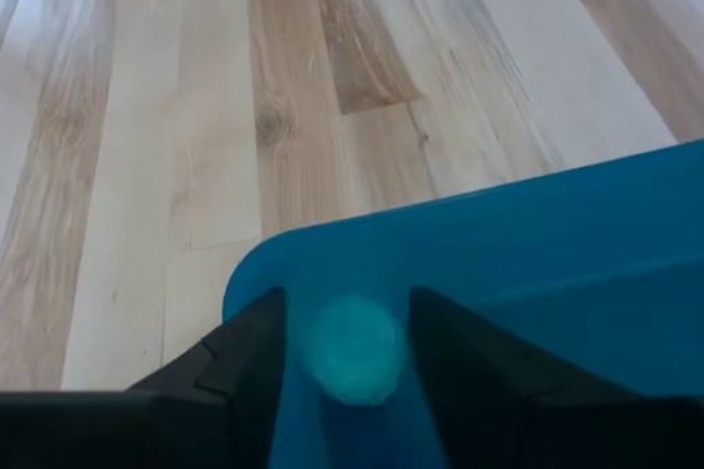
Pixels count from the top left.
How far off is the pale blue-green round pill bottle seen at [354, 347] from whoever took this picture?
3.9 inches.

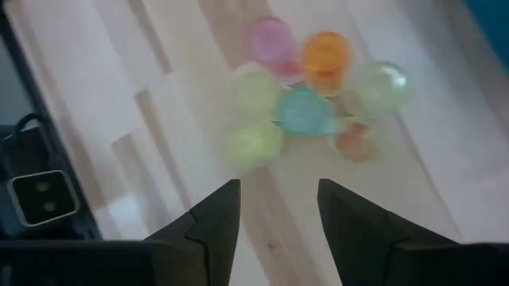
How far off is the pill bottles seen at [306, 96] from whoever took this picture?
4.7 inches.

